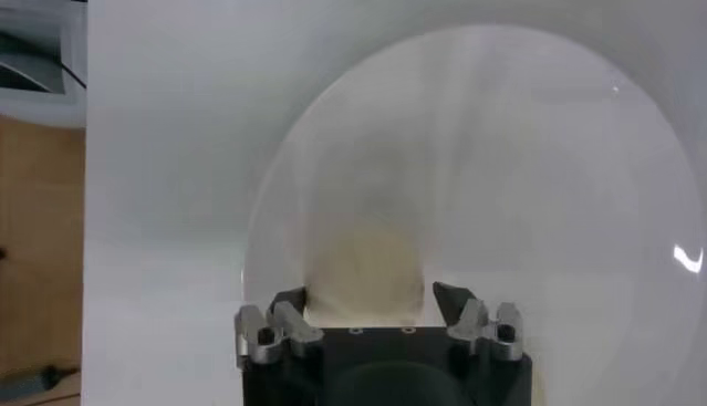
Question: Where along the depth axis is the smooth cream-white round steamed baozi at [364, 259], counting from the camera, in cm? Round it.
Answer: 23 centimeters.

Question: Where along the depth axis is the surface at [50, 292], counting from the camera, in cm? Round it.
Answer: 93 centimeters.

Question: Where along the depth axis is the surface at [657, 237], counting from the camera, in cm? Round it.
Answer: 25 centimeters.

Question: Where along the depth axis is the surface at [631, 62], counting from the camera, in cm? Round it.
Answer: 26 centimeters.

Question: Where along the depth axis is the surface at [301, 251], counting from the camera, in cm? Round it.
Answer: 23 centimeters.

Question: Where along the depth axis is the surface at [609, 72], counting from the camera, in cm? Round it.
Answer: 23 centimeters.

